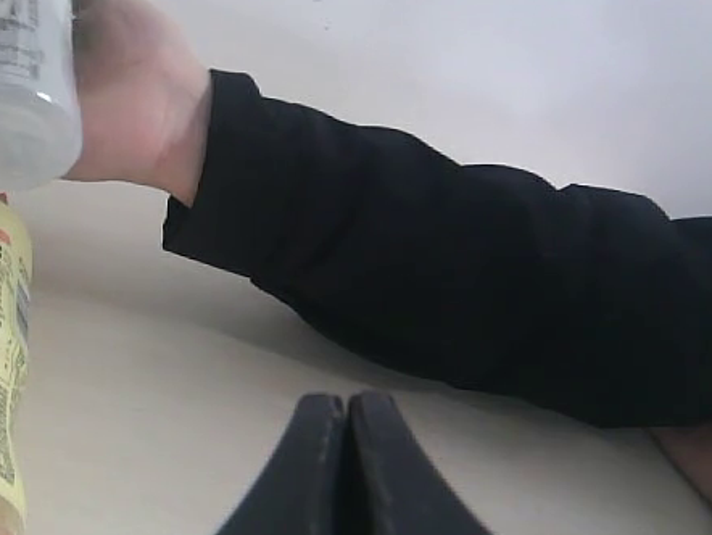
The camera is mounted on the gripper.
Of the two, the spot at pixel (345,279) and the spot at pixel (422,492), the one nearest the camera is the spot at pixel (422,492).
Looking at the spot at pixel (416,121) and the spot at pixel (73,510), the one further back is the spot at pixel (416,121).
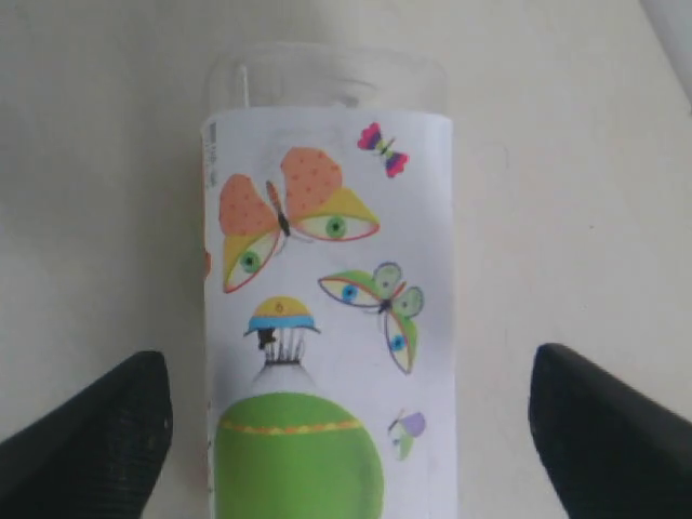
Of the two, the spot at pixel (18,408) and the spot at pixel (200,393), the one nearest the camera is the spot at pixel (200,393).
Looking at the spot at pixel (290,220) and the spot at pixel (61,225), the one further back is the spot at pixel (61,225).
